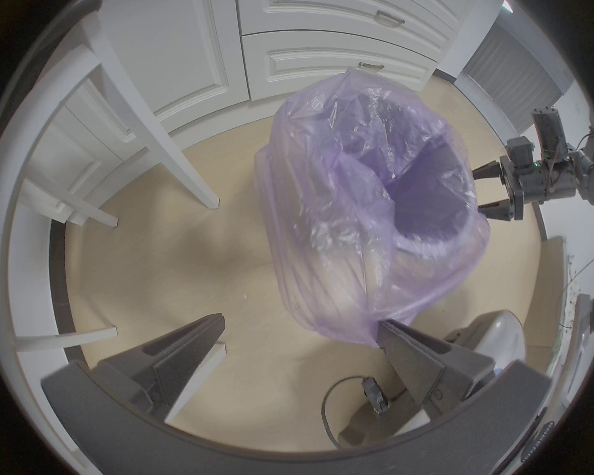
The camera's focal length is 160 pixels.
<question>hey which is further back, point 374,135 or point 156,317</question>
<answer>The more distant is point 156,317.</answer>
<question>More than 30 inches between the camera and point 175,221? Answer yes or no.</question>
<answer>no</answer>
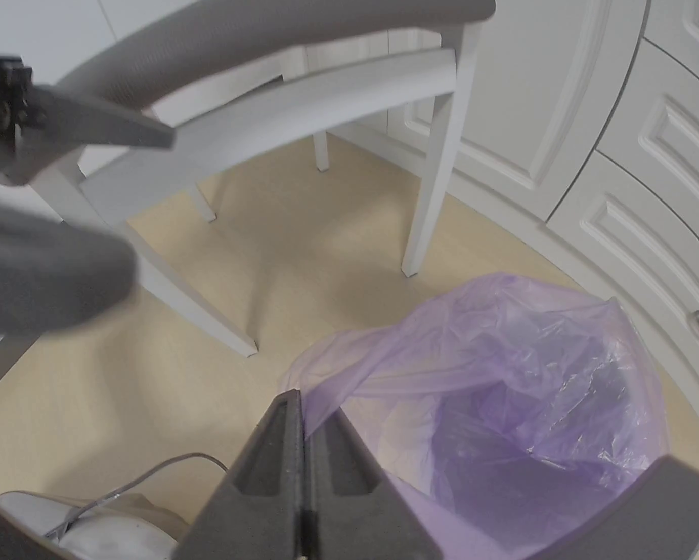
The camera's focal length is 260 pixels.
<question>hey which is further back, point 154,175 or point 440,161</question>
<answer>The more distant is point 440,161.</answer>
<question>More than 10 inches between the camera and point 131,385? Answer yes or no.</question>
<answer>yes</answer>
